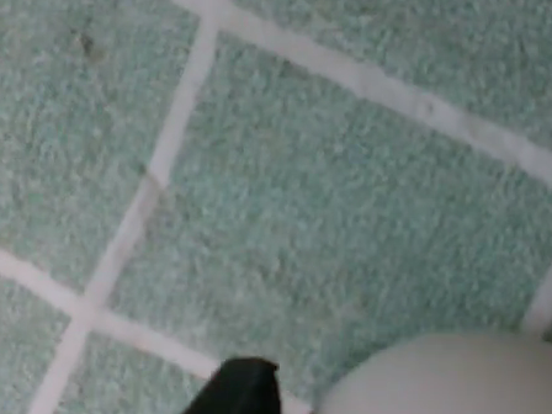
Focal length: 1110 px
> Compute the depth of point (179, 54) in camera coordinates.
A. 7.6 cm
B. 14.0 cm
B. 14.0 cm
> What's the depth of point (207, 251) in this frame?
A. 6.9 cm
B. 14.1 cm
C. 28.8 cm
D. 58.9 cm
B. 14.1 cm
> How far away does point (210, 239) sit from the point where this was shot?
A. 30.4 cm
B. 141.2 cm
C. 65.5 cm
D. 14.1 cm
D. 14.1 cm
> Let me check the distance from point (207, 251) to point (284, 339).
1.4 cm
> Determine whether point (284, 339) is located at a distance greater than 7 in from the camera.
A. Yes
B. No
B. No
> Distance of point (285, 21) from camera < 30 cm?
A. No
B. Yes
B. Yes
